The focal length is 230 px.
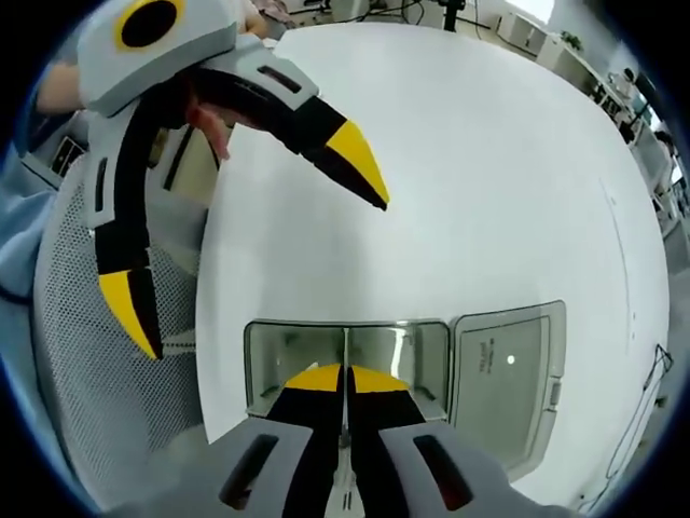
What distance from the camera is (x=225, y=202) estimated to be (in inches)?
7.60

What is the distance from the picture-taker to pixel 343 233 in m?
0.176

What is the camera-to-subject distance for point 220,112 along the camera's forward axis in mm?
108

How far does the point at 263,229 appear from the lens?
18.2 cm

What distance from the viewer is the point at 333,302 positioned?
164 millimetres

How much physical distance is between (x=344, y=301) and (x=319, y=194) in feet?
0.298

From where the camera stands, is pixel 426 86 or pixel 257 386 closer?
pixel 257 386

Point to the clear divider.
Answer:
[345, 343]

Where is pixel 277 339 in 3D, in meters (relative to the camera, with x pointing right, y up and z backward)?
(-0.051, -0.057, -0.160)

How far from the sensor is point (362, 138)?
3.97 inches

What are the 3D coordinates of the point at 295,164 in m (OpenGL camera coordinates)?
(-0.047, 0.093, -0.196)

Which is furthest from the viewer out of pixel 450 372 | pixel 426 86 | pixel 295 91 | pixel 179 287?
pixel 426 86

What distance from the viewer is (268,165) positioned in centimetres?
19.8

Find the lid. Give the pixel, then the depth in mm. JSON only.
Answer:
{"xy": [501, 368], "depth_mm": 117}

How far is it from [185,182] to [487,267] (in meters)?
1.510

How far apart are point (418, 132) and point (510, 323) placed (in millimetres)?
193

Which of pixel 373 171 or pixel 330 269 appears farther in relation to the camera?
pixel 330 269

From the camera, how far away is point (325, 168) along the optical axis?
110 mm

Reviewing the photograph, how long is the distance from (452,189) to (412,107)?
116 mm
